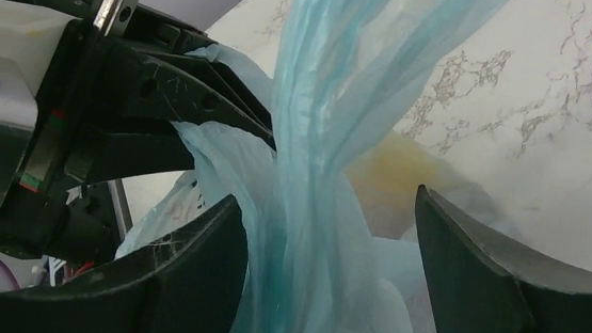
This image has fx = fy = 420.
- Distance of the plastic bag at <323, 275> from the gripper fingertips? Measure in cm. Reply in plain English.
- The separation between the fingertips and the plastic bag at <323, 275> measures 2.7 centimeters.
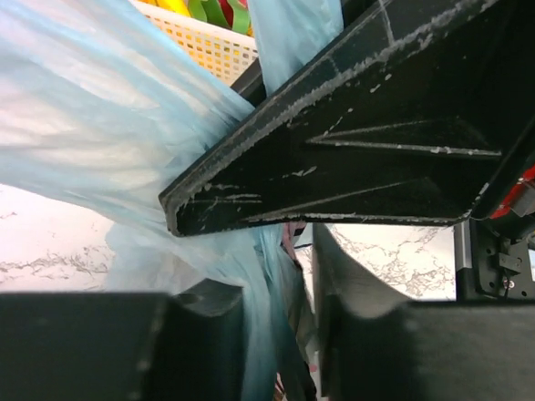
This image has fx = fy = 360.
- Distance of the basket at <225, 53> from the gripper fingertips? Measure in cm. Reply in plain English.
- The separation between the fingertips and the basket at <225, 53> measures 28.5 centimeters.
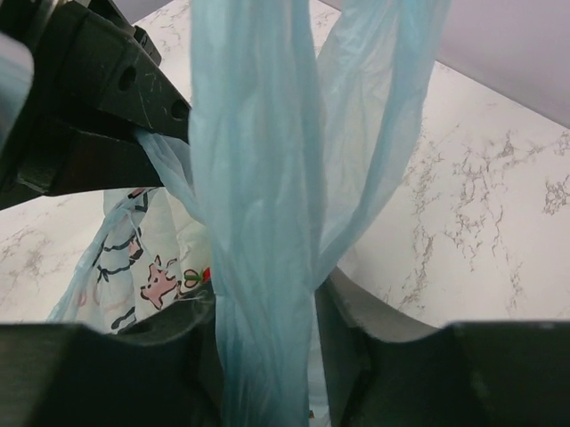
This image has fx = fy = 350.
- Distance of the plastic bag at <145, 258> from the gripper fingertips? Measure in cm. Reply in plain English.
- The separation between the fingertips and the plastic bag at <145, 258> measures 8.4 centimeters.
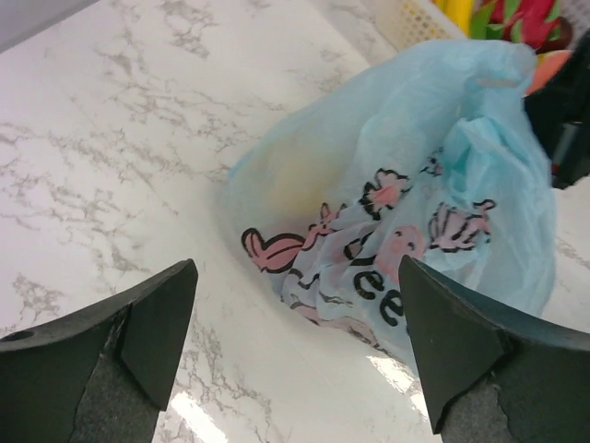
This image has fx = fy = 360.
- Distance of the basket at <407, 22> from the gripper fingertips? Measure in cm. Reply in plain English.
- The separation between the fingertips and the basket at <407, 22> measures 39.3 centimeters.
